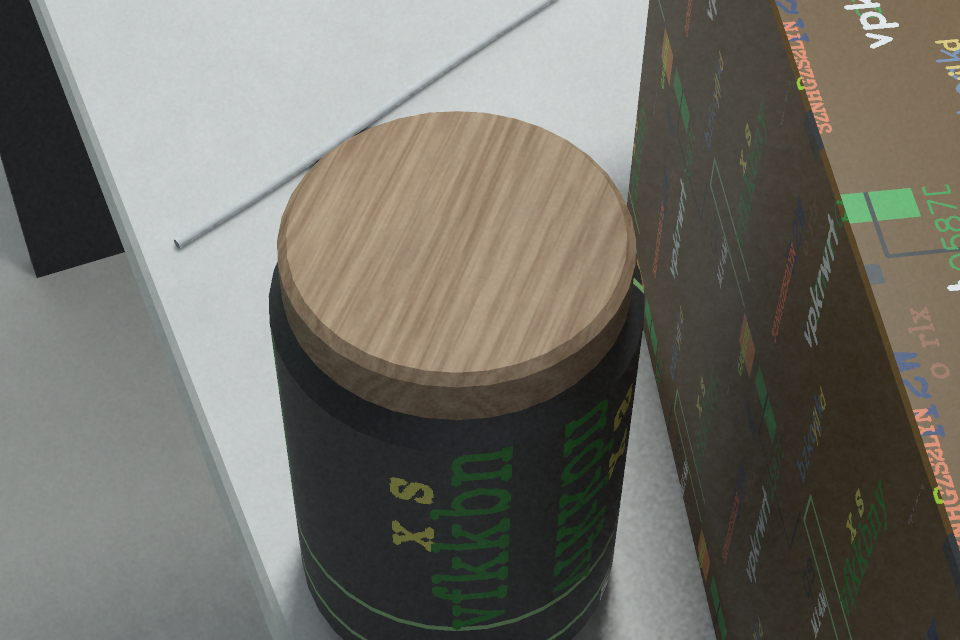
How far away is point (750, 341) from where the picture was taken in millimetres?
387

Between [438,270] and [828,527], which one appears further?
[438,270]

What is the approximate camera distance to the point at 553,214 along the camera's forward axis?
1.225 ft

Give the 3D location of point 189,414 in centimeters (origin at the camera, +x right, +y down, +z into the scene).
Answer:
(-8.2, 2.7, 52.1)

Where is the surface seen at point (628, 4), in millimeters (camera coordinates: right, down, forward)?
(48, -102, 595)

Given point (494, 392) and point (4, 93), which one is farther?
point (4, 93)

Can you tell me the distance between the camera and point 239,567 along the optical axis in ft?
4.062

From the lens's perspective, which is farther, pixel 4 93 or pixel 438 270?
pixel 4 93

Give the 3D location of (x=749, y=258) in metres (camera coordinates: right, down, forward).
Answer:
(0.056, -0.013, 0.380)

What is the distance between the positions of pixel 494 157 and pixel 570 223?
2.4cm

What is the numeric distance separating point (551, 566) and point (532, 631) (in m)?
0.027

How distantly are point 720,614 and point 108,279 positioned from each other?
100.7cm

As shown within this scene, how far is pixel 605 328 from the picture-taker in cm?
35.9

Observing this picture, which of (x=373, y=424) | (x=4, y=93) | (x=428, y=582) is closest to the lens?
(x=373, y=424)

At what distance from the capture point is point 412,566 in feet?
1.310

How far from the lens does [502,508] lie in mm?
381

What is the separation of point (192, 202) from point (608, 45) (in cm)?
14.2

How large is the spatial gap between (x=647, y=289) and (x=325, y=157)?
0.143 meters

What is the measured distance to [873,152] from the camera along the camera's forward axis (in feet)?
1.049

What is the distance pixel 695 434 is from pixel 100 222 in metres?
0.980

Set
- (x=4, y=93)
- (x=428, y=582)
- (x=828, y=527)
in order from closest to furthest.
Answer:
(x=828, y=527), (x=428, y=582), (x=4, y=93)

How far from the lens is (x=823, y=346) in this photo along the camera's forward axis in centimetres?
33.1

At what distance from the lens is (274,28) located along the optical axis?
0.587m
